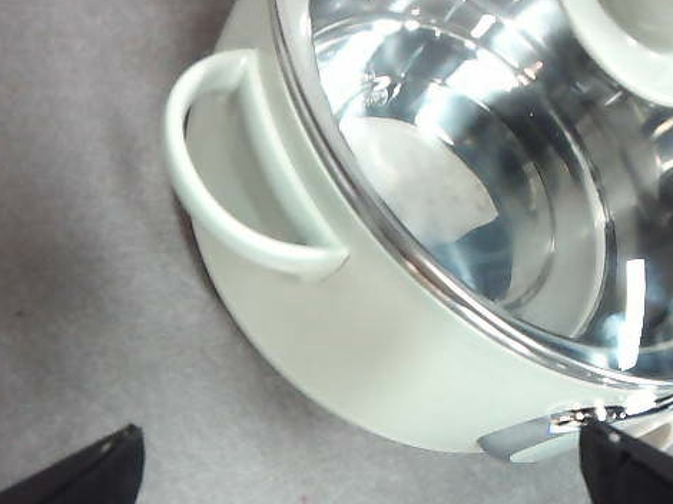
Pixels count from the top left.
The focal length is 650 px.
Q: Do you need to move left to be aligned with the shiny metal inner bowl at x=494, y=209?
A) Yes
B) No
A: B)
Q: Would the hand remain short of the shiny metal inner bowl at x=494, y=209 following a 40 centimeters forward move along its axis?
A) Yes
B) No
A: B)
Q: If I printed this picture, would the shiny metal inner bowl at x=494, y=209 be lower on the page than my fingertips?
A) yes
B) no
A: B)
